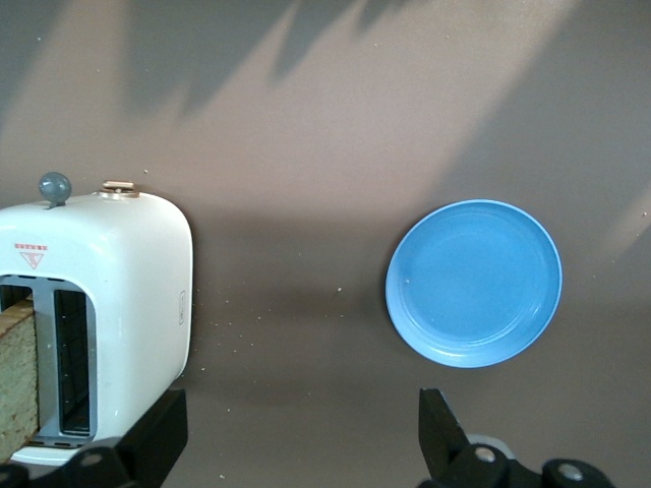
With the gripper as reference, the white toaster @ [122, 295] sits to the left.
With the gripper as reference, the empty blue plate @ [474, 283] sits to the right.
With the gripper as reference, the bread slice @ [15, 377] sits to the left.
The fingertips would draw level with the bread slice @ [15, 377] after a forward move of 13 cm.
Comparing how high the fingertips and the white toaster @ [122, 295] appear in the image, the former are lower.
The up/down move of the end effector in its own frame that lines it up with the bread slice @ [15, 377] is 5 cm down.
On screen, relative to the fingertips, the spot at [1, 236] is higher.
